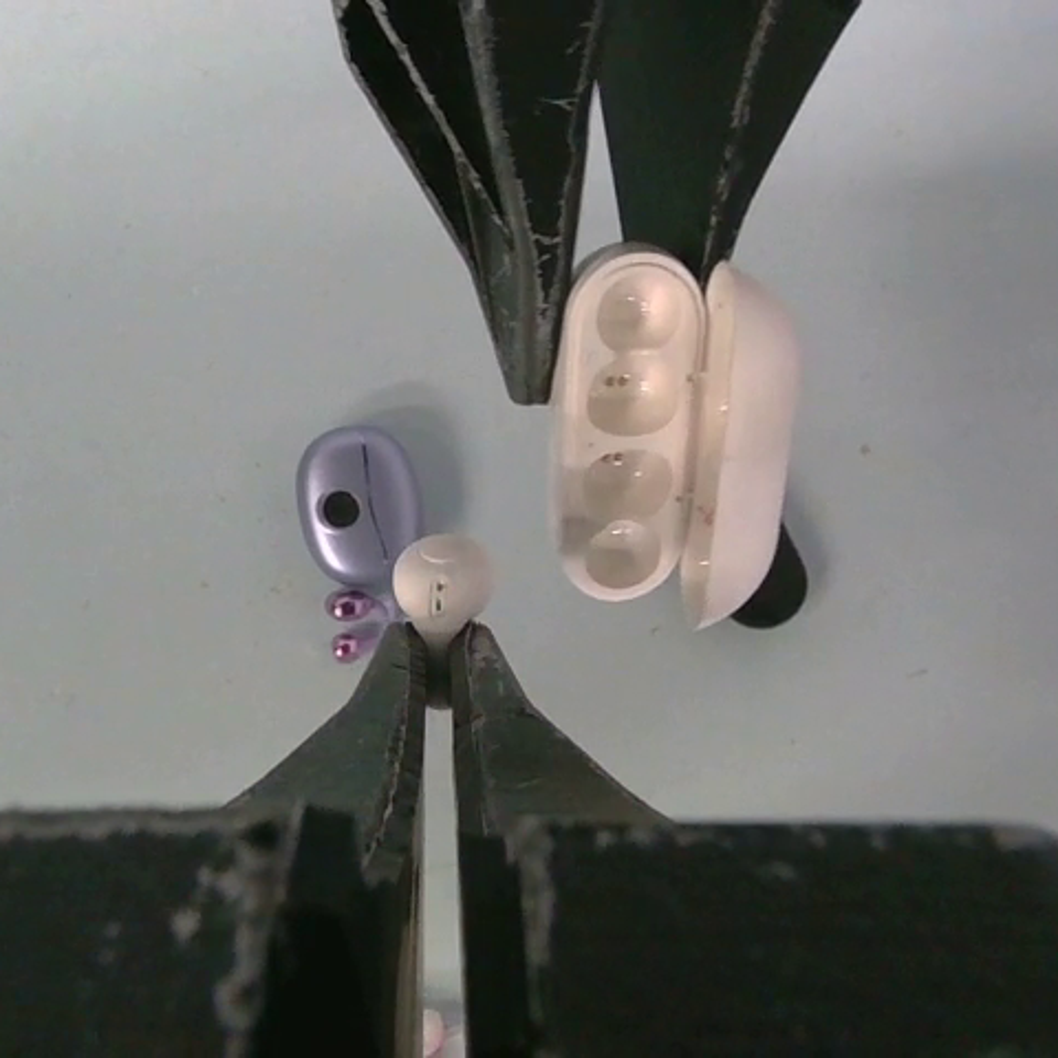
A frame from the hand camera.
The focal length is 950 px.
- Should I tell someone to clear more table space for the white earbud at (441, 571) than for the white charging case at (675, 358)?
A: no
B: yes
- A
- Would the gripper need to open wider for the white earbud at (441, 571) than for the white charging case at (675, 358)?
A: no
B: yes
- A
